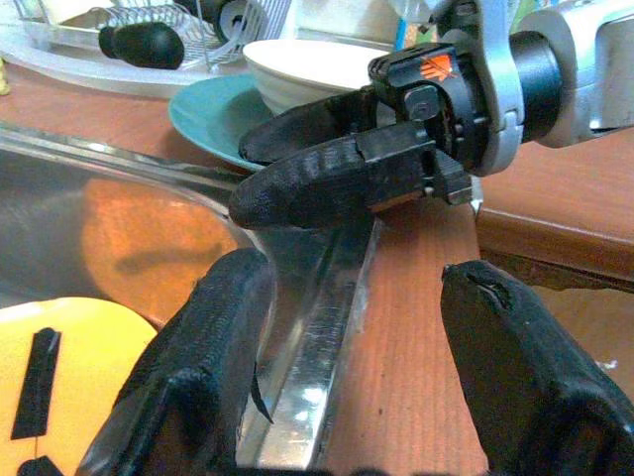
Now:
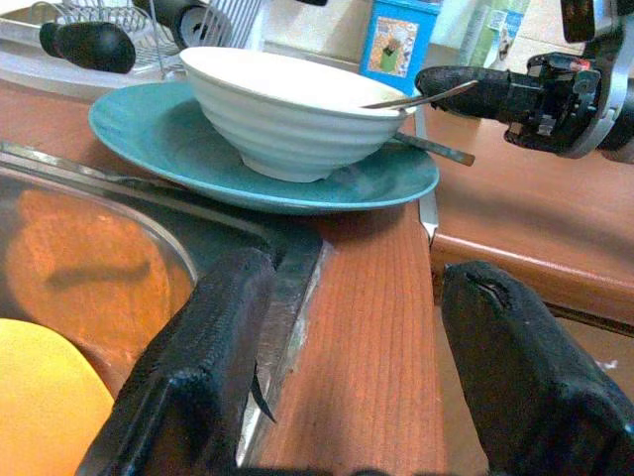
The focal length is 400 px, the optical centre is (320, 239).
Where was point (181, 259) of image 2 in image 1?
[251, 241]
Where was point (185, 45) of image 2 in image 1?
[225, 37]
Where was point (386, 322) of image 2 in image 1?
[442, 290]
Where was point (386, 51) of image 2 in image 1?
[421, 29]
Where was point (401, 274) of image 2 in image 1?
[452, 246]
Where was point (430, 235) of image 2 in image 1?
[475, 210]
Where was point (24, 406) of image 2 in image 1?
[113, 373]
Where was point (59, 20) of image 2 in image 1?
[111, 22]
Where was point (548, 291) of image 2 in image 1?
[596, 261]
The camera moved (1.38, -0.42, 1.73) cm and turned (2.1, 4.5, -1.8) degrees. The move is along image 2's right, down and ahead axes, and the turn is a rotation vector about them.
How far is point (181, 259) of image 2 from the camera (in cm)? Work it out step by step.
Match in image 1: (251, 241)
Lens distortion: small
With the camera's turn undone = (251, 241) rotated by (-2.1, -4.5, 1.8) degrees = (218, 253)
Shift in x = 218 - 181 = 37 px
Pixels from centre = 218 - 320 = -102 px
Depth = (focal length * move right - pixels from centre * move ahead) / shift = (400 * 1.38 - (-102) * 1.73) / 37 = (552 - (-176.46)) / 37 = 728.46 / 37 = 19.7 cm
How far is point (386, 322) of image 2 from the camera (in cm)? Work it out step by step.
Match in image 1: (442, 290)
Lens distortion: small
With the camera's turn undone = (442, 290) rotated by (-2.1, -4.5, 1.8) degrees = (407, 307)
Shift in x = 407 - 386 = 21 px
Pixels from centre = 407 - 320 = 87 px
Depth = (focal length * move right - pixels from centre * move ahead) / shift = (400 * 1.38 - 87 * 1.73) / 21 = (552 - 150.51) / 21 = 401.49 / 21 = 19.1 cm
